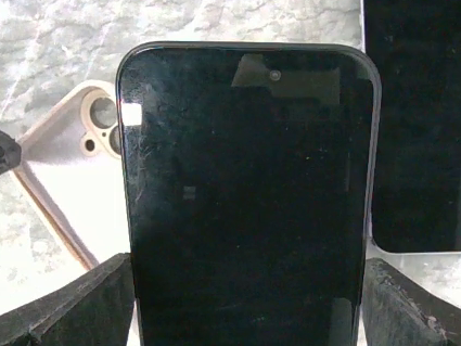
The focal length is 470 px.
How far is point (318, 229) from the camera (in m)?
0.135
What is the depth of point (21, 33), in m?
0.253
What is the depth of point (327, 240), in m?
0.136
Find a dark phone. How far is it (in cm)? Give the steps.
Pixel: (250, 117)
Opposite edges: (131, 251), (364, 256)
Apparent span = sqrt((364 - 131)^2 + (256 - 251)^2) = 233 px
True span ≈ 6.9 cm
Depth = focal length * true span / apparent span = 470 * 6.9 / 233 = 13.9 cm
